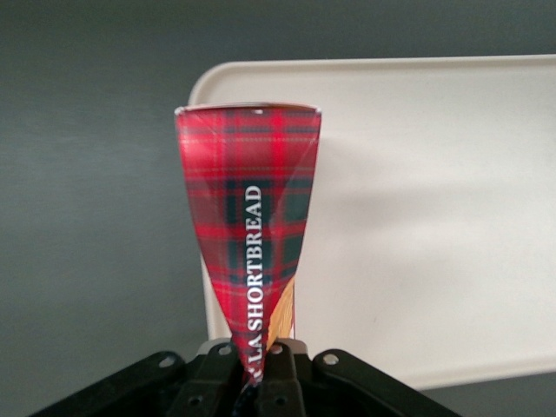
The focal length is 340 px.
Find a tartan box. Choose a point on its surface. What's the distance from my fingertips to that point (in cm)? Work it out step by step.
Where the fingertips would meet: at (255, 321), depth ≈ 16.3 cm
Tartan box: at (251, 218), depth ≈ 9.4 cm
Ahead = object depth - fingertip depth = 9.4 - 16.3 = -6.9 cm
Right of the fingertips ≈ 0.4 cm
Down from the fingertips ≈ -5.1 cm
Total distance = √(ahead² + right² + down²) = √((-6.9)² + 0.4² + (-5.1)²) = 8.6 cm
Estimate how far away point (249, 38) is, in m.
0.239
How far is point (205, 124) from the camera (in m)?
0.091
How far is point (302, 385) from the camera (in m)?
0.104
